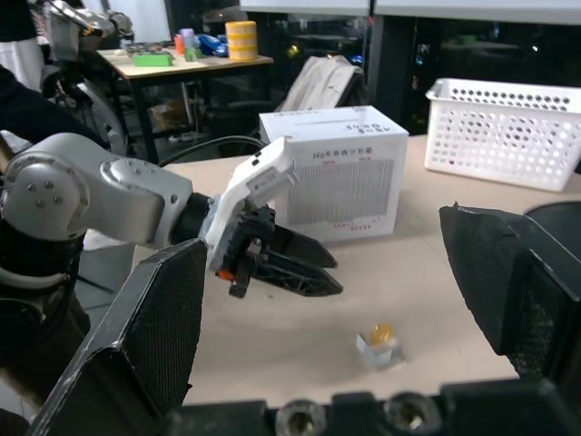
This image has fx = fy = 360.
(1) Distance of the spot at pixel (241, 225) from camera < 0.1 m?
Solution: no
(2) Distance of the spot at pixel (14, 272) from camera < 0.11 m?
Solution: no
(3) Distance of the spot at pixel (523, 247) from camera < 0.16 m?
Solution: yes
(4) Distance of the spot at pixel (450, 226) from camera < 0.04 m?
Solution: no
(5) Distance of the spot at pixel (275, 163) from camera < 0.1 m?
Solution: no
